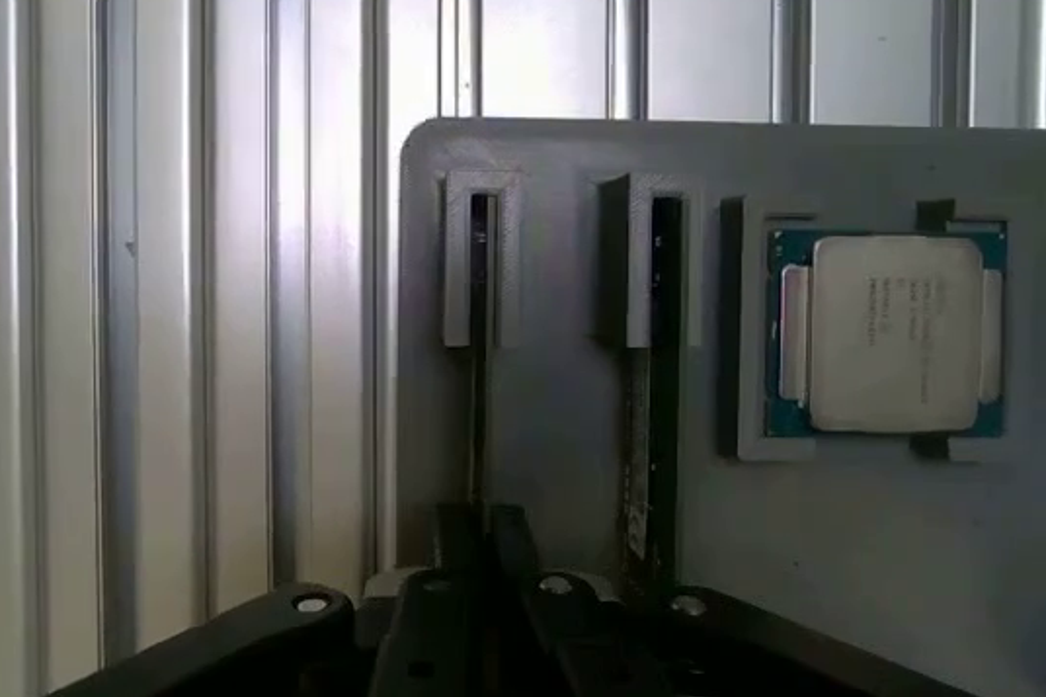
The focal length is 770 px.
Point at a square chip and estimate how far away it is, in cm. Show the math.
Position in the image: (885, 330)
Edge pixels: (772, 332), (998, 335)
Apparent size = sqrt((998 - 772)^2 + (335 - 332)^2) = 226 px
Real size ≈ 5.0 cm
Distance from the camera = focal length * real size / apparent size = 770 * 5.0 / 226 = 17.0 cm
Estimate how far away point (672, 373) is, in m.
0.15
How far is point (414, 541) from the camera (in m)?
0.17
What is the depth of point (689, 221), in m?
0.15
